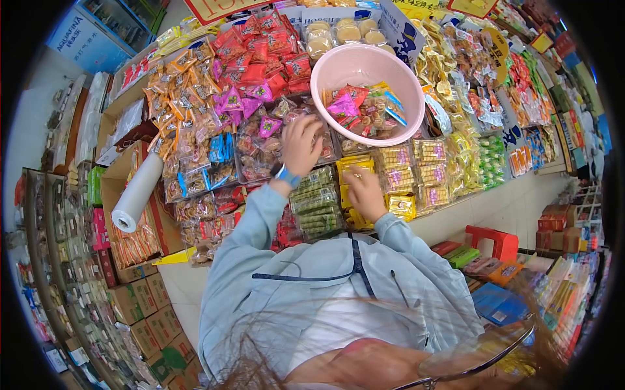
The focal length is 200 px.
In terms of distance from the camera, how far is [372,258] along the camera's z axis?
1.014ft

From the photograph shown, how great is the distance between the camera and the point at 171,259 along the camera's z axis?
829 mm

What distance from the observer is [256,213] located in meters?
0.408

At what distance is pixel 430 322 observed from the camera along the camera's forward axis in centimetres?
18.1

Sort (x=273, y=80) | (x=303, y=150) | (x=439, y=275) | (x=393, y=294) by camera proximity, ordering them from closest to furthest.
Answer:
(x=393, y=294), (x=439, y=275), (x=303, y=150), (x=273, y=80)

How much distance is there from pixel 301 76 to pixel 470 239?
1.839m

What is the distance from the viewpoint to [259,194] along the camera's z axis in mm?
418

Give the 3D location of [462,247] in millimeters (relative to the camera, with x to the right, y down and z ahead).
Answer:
(1185, 376, 1205)

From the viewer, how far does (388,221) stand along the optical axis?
461 millimetres

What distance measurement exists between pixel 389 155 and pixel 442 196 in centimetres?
21.2

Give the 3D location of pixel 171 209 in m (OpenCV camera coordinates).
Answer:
(-0.548, 0.039, 0.658)

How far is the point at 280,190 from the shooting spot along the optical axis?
42.8 cm

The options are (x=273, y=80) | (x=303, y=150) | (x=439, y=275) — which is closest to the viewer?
(x=439, y=275)

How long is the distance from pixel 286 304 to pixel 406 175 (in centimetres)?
47.8

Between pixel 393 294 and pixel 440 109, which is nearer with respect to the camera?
pixel 393 294

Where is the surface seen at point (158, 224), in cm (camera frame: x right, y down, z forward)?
(-54.1, 8.8, 55.9)

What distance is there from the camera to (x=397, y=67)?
18.12 inches

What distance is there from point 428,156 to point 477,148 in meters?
0.276

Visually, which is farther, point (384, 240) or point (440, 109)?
point (440, 109)

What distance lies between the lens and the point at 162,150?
55.3cm

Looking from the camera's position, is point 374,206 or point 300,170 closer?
point 300,170

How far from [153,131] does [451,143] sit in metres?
1.122

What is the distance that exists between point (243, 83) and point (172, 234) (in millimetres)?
585
